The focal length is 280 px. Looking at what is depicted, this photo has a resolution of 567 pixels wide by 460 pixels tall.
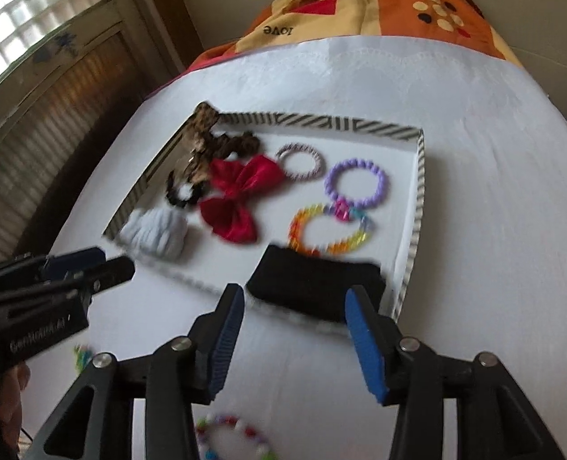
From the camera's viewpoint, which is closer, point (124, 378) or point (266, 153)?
point (124, 378)

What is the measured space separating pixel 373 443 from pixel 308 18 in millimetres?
595

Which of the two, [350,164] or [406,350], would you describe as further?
[350,164]

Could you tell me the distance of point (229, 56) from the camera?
1.377 feet

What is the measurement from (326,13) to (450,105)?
28.0cm

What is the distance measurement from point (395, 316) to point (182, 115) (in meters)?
0.45

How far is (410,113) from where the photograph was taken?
0.31 m

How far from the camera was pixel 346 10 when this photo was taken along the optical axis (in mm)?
361

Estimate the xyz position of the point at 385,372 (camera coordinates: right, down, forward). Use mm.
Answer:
(29, 42, 68)

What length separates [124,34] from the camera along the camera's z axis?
19.11 inches

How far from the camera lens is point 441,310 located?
0.647 feet

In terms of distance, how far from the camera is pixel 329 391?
0.610 feet

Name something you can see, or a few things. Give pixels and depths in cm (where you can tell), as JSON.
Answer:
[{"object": "rainbow bracelet", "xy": [329, 235]}, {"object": "pale blue scrunchie", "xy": [155, 234], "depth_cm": 26.4}, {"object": "black band", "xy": [313, 282]}, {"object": "multicoloured bead bracelet", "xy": [237, 454]}, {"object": "red bow", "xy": [240, 193], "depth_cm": 29.1}, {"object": "striped-rim tray", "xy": [418, 202], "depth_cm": 22.3}]

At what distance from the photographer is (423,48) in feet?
1.01

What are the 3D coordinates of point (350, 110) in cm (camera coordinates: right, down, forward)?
(9.0, -15.9, 33.4)

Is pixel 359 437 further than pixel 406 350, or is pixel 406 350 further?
pixel 359 437

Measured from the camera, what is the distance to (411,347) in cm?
7.3

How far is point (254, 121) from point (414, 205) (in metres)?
0.23
